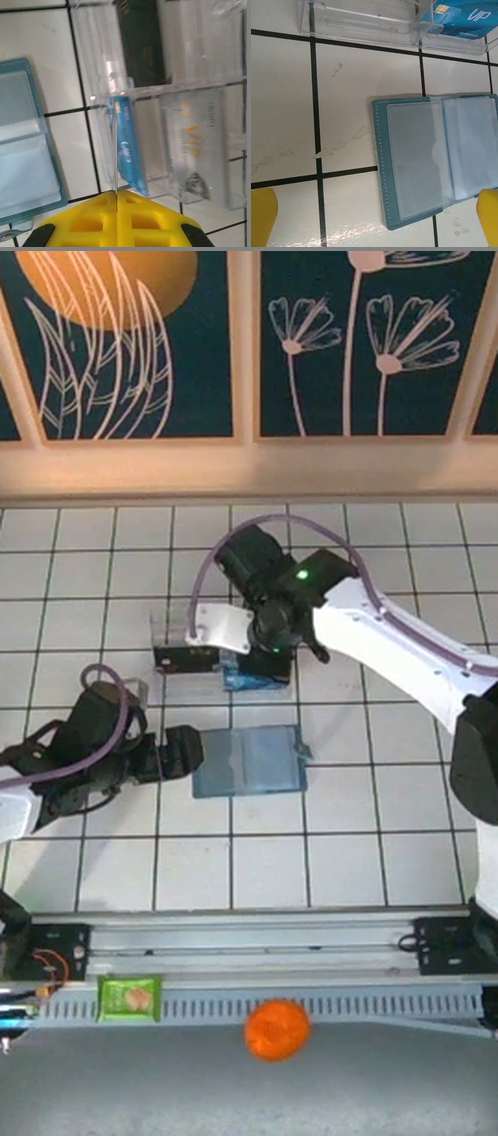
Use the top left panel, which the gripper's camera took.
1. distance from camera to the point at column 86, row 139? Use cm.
21.6 cm
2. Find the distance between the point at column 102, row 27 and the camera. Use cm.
20.2 cm
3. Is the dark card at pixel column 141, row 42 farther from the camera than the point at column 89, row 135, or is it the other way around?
the point at column 89, row 135
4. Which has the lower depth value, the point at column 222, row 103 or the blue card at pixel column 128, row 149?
the point at column 222, row 103
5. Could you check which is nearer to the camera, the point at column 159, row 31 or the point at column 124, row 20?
the point at column 159, row 31
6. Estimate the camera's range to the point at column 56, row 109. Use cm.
20.2 cm
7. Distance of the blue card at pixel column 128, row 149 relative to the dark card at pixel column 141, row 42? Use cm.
9.3 cm
